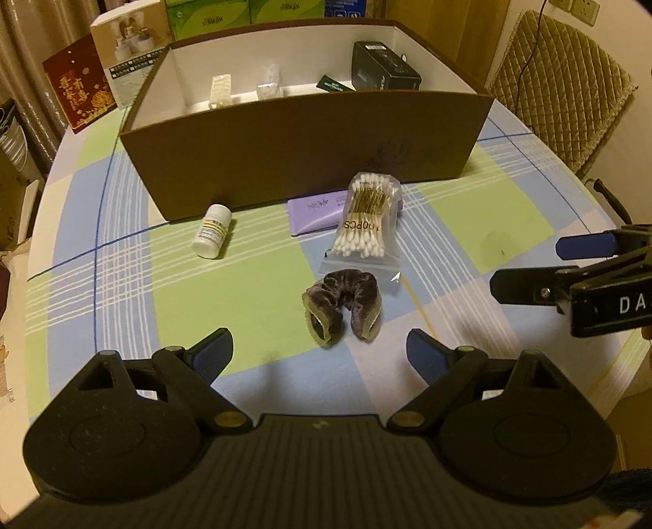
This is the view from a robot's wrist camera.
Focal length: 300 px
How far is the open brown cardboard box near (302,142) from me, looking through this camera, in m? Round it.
Depth: 0.24 meters.
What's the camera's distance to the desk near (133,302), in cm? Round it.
Approximately 25 centimeters.
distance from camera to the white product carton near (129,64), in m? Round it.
0.36 meters or so.
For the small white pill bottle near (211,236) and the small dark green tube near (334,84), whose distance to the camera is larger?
The small dark green tube, I'd say.
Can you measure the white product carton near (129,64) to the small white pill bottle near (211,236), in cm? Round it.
About 39 centimeters apart.
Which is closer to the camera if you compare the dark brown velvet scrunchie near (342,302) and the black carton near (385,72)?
the dark brown velvet scrunchie
